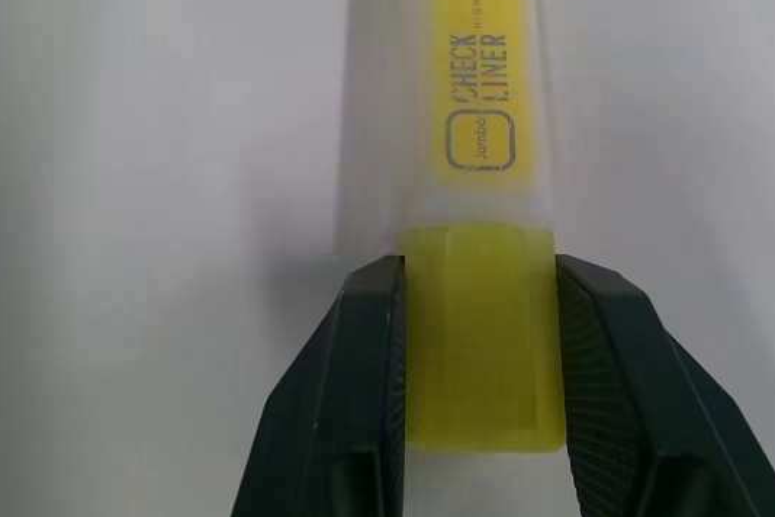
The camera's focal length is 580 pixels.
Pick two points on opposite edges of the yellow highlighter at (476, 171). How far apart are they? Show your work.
Real span ≈ 2.2 cm
Endpoints: (416, 173), (548, 169)
Span in the image = √((548 - 416)² + (173 - 169)²) = 132 px
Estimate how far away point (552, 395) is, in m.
0.08
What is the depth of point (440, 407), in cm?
8.4
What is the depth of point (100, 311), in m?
0.11
